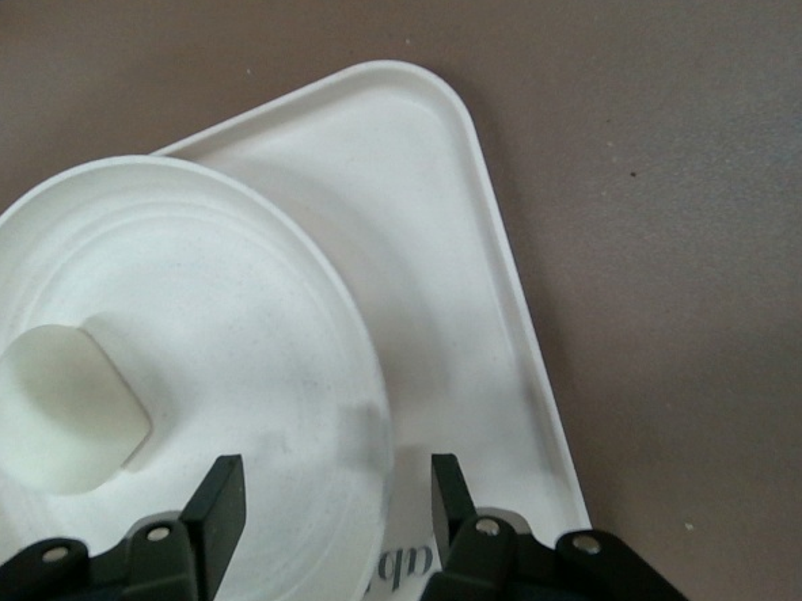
- On which side, left or right, of the fingers is the tray @ [449, 229]?
A. right B. left
- A
- Horizontal and vertical move so the jaws point at the plate @ [204, 272]?
A. 5.2 cm to the right and 6.1 cm down B. 5.2 cm to the left and 6.1 cm up C. 5.2 cm to the right and 6.1 cm up D. 5.2 cm to the left and 6.1 cm down
- B
- What is the full left/right, up/down, forward/back move of the jaws toward the bun @ [63, 409]?
A. 9.5 cm to the left, 1.6 cm up and 1.9 cm forward B. 9.5 cm to the right, 1.6 cm up and 1.9 cm forward
- A
- Give the along-axis distance from the fingertip plane to the tray @ [449, 229].
- 2.3 cm.
